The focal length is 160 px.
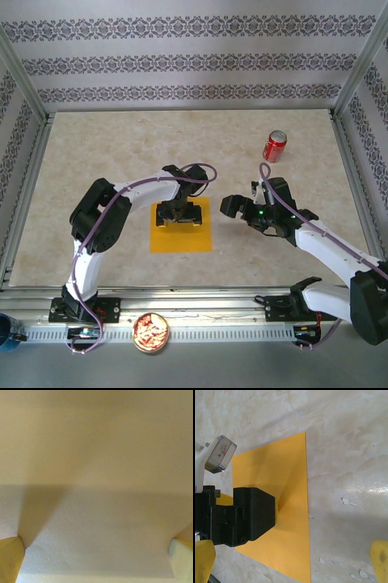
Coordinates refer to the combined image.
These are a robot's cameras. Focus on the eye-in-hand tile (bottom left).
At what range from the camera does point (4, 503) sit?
0.257 feet

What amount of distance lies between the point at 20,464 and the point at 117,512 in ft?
0.167

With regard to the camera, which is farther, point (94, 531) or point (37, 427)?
point (94, 531)

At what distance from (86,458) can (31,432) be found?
24 mm

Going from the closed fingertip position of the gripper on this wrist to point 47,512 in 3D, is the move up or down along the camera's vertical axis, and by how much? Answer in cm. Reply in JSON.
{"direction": "up", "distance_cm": 2.2}

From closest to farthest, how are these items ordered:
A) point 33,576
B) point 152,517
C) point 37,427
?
point 37,427 → point 152,517 → point 33,576

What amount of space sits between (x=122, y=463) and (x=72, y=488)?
25 mm

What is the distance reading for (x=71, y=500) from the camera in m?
0.077

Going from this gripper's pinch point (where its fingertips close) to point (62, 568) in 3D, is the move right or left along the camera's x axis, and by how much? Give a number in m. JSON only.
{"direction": "left", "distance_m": 0.023}

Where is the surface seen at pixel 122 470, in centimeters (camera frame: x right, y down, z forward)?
(1.2, -0.7, 7.0)

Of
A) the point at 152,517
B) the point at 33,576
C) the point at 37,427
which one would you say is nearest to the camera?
the point at 37,427

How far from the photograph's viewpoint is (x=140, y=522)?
8.4 cm

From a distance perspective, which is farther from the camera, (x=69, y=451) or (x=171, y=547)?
(x=171, y=547)

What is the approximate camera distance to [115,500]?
7.7 cm

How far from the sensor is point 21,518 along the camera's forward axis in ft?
0.272

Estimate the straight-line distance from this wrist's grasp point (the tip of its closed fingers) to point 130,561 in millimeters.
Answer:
25

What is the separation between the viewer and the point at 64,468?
0.228ft

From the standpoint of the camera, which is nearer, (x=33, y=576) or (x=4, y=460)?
(x=4, y=460)

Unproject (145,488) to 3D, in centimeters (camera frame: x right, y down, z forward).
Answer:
(2.3, 0.1, 7.4)

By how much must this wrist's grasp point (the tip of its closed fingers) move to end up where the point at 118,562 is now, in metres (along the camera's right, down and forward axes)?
(0.014, 0.013, 0.006)

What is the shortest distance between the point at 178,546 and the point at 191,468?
0.142 ft

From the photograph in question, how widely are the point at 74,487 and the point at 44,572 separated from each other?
70 millimetres

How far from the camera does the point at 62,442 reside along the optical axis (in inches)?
2.52

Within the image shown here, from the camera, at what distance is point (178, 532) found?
0.087 meters

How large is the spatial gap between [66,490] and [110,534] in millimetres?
35

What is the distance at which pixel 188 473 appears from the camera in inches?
2.76

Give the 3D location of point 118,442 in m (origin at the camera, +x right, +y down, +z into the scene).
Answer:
(0.009, -0.018, 0.064)
